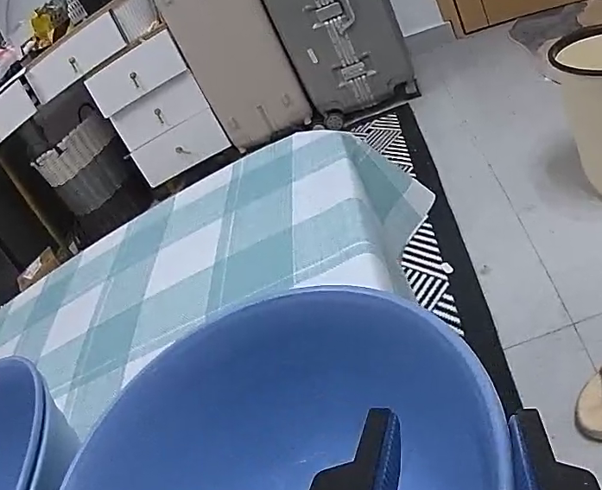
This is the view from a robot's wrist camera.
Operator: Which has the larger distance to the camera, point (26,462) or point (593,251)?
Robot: point (593,251)
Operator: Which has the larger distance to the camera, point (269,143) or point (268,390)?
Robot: point (269,143)
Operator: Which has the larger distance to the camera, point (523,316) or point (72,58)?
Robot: point (72,58)
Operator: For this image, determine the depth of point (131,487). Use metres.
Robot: 0.178
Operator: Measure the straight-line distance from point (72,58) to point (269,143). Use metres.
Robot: 0.842
